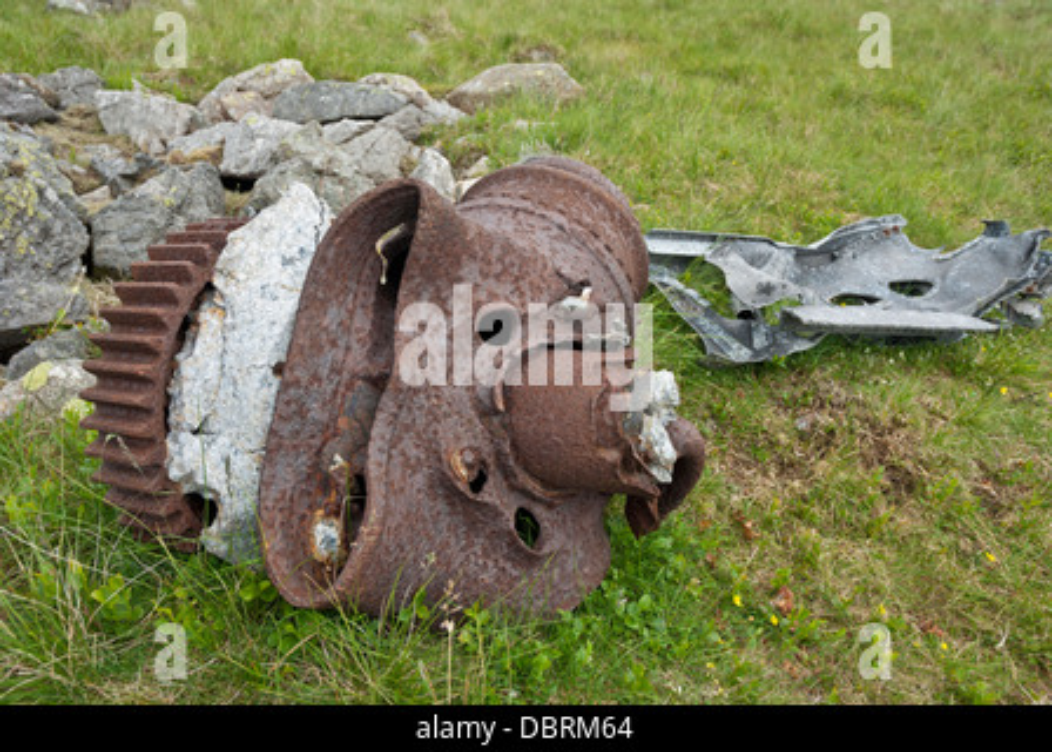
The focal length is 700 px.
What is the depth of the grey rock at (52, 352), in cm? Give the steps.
Edges: (3, 372), (90, 345)
Real span ≈ 41.3 cm
Span in the image = √((90 - 3)² + (372 - 345)²) = 91 px
Depth = focal length × real span / span in the image = 700 × 41.3 / 91 = 317.7 cm
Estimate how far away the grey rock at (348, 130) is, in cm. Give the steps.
Edges: (324, 136), (375, 123)
Real span ≈ 38.9 cm
Span in the image = √((375 - 324)² + (136 - 123)²) = 53 px
Depth = focal length × real span / span in the image = 700 × 38.9 / 53 = 513.8 cm
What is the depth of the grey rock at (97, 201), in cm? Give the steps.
Edges: (80, 205), (110, 192)
Real span ≈ 20.0 cm
Span in the image = √((110 - 80)² + (205 - 192)²) = 33 px
Depth = focal length × real span / span in the image = 700 × 20.0 / 33 = 424.2 cm
